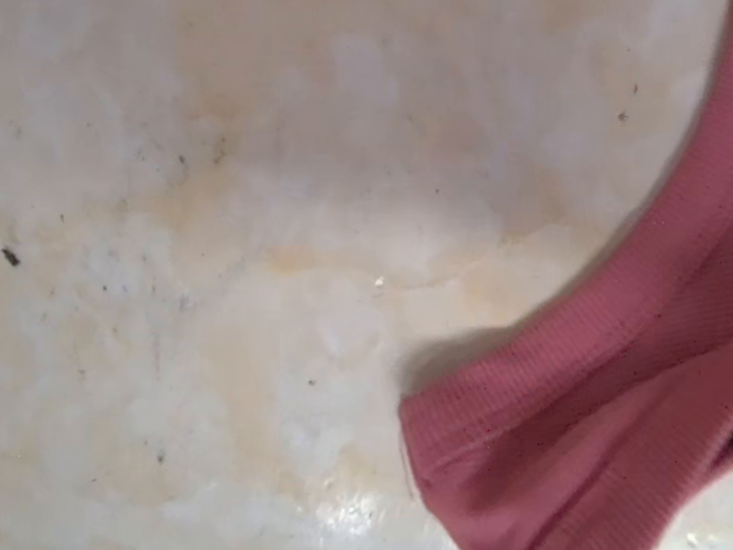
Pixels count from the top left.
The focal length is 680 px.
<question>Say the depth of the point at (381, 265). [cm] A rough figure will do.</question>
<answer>~19 cm</answer>
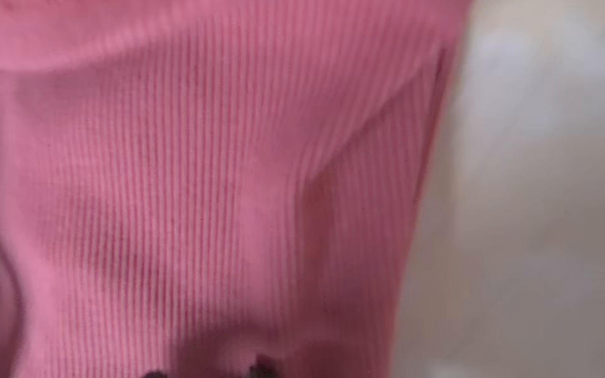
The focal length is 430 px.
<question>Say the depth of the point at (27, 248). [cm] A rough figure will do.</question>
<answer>~10 cm</answer>
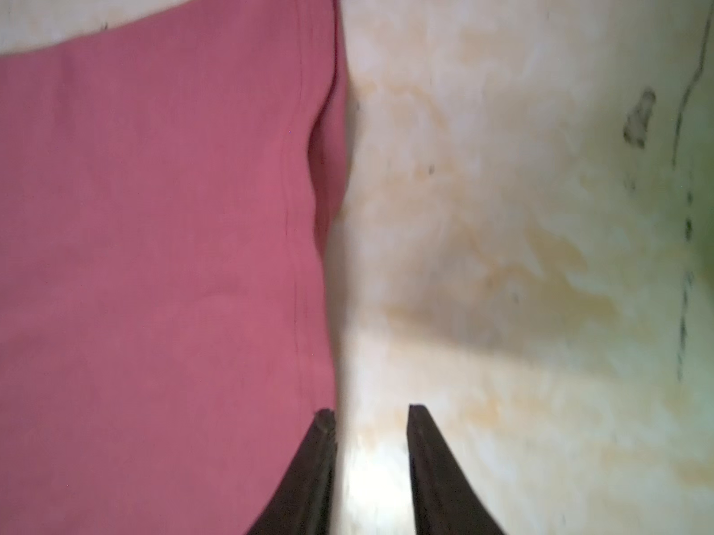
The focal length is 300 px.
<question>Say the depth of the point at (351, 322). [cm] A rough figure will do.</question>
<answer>~14 cm</answer>
